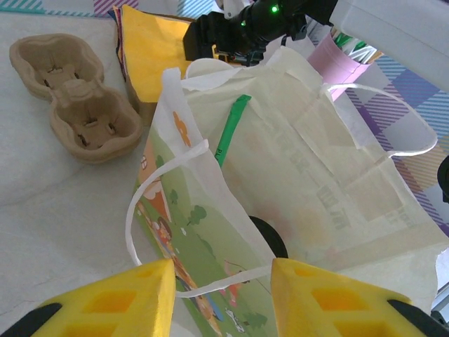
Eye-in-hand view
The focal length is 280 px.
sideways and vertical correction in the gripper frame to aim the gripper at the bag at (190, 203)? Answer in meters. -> 0.025 metres left / 0.050 metres down.
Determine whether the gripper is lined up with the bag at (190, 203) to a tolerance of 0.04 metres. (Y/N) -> N.
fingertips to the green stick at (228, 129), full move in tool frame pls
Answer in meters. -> 0.008 metres right / 0.021 metres down / 0.222 metres forward.
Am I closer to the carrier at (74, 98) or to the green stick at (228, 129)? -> The green stick.
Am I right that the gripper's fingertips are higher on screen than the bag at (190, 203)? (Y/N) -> N.
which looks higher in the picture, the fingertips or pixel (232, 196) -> Pixel (232, 196).
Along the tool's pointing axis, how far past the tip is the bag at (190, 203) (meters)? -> 0.119 metres.
